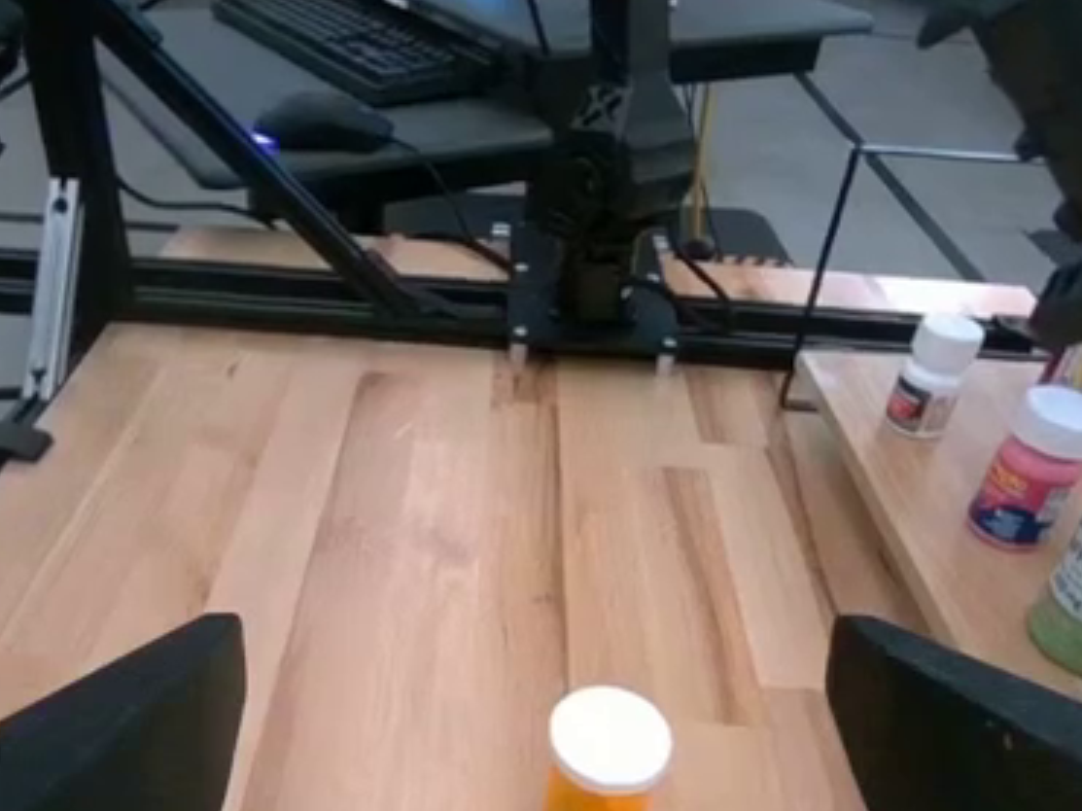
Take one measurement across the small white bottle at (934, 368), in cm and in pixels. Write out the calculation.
Physical span ≈ 7.2 cm
Edges: (905, 434), (958, 317)
Apparent span = sqrt((958 - 905)^2 + (434 - 317)^2) = 128 px
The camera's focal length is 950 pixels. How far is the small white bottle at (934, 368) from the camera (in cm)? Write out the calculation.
Depth = focal length * physical span / apparent span = 950 * 7.2 / 128 = 53.4 cm
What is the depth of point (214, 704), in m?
0.10
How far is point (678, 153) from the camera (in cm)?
60.3
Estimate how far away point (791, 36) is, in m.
1.01
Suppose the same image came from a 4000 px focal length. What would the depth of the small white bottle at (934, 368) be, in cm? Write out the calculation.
Depth = focal length * physical span / apparent span = 4000 * 7.2 / 128 = 225.0 cm
